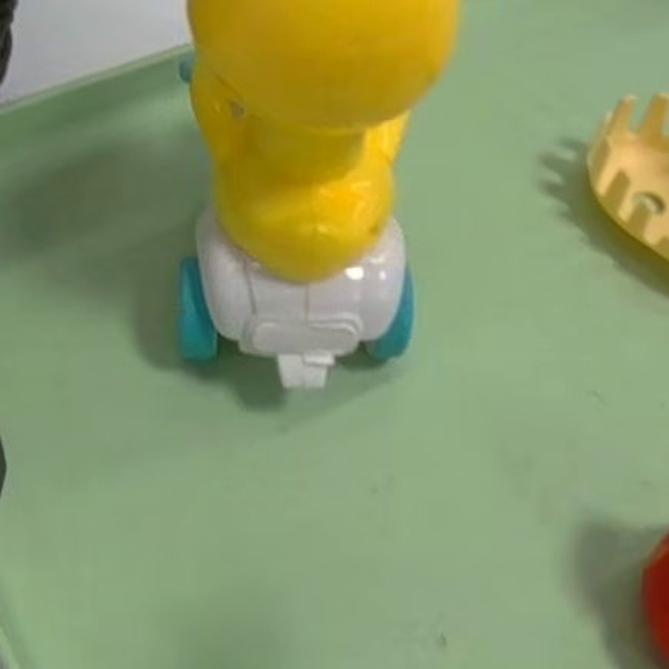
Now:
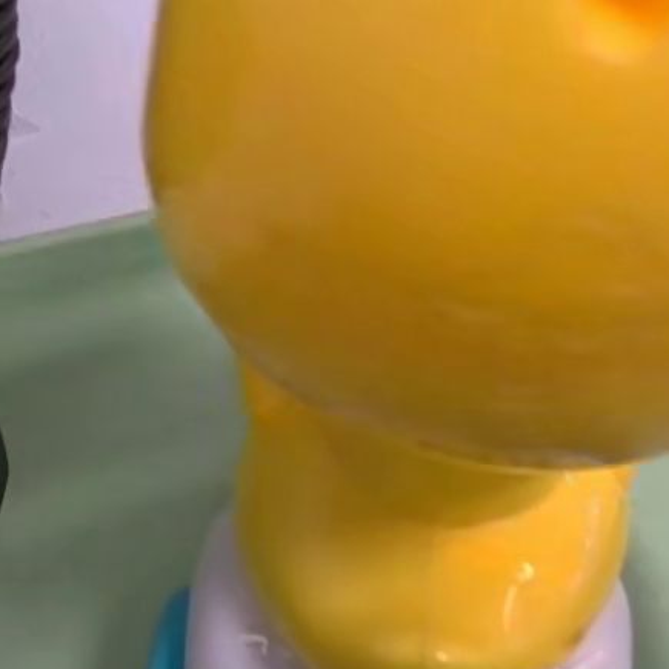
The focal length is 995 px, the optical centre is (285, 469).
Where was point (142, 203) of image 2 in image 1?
[104, 65]
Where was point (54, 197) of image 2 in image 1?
[37, 69]
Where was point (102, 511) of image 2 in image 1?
[118, 244]
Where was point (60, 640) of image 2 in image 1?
[113, 310]
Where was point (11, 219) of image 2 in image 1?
[14, 86]
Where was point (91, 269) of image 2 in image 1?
[79, 110]
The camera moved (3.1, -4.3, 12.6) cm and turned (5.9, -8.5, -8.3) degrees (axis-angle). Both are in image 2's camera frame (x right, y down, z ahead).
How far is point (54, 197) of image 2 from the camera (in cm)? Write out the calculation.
Same point in image 1: (37, 69)
Lens distortion: small
Without the rotation = (37, 69) rotated by (-5.9, 8.5, 8.3) degrees = (244, 171)
Parallax in x = 244 − 54 = 190 px
Pixels from centre = 244 − 285 = -41 px
Depth = (focal length × move right − pixels from centre × move ahead) ÷ parallax = (995 × 3.1 − (-41) × 12.6) ÷ 190 = (3084.5 − (-516.6)) ÷ 190 = 3601.1 ÷ 190 = 19.0 cm
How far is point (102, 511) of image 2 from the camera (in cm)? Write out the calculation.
Same point in image 1: (118, 244)
Lens distortion: small
Without the rotation = (118, 244) rotated by (-5.9, 8.5, 8.3) degrees = (294, 341)
Parallax in x = 294 − 102 = 192 px
Pixels from centre = 294 − 285 = 9 px
Depth = (focal length × move right − pixels from centre × move ahead) ÷ parallax = (995 × 3.1 − 9 × 12.6) ÷ 192 = (3084.5 − 113.4) ÷ 192 = 2971.1 ÷ 192 = 15.5 cm
